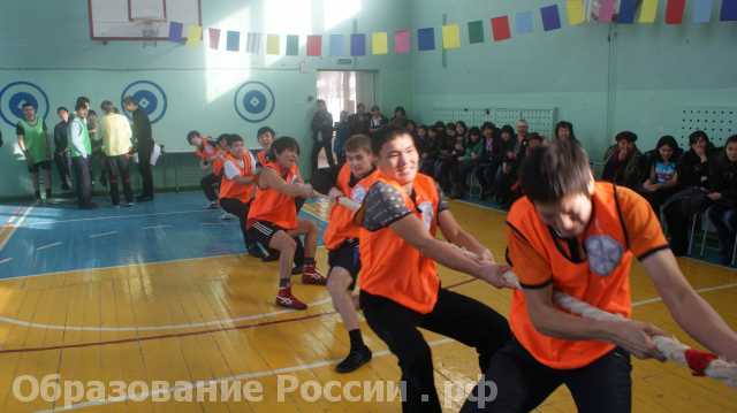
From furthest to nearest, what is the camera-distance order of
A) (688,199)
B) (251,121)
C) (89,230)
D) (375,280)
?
(251,121)
(89,230)
(688,199)
(375,280)

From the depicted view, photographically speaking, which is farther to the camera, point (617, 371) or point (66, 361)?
point (66, 361)

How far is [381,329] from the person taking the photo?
7.84 feet

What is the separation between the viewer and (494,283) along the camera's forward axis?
2092mm

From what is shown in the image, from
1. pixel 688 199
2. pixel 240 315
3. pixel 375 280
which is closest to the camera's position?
pixel 375 280

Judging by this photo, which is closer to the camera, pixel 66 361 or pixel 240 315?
pixel 66 361

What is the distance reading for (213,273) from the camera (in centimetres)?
562

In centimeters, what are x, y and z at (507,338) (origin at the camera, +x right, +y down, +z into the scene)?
(54, 52, 236)

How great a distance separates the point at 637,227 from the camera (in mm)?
1609

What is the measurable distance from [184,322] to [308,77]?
854cm

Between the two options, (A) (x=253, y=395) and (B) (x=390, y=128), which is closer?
(B) (x=390, y=128)

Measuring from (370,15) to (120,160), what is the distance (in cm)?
582

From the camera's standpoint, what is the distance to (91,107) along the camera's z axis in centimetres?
1066

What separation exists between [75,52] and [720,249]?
10147mm

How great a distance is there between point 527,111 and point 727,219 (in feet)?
14.8

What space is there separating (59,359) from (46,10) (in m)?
8.51

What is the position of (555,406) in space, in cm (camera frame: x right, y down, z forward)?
(92, 99, 298)

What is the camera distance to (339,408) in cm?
302

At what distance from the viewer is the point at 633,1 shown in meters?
7.45

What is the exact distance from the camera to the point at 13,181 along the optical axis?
10.5 meters

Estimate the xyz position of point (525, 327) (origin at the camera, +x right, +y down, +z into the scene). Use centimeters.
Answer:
(49, 38, 190)

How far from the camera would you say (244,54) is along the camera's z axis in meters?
11.6

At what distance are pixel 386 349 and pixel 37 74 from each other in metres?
9.21
